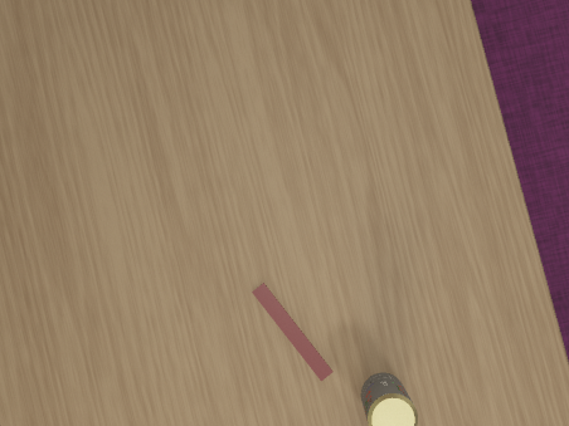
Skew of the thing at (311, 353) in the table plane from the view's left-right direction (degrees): 52°
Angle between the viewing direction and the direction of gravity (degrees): 2°
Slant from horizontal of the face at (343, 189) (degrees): 0°
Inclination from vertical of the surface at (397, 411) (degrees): 90°
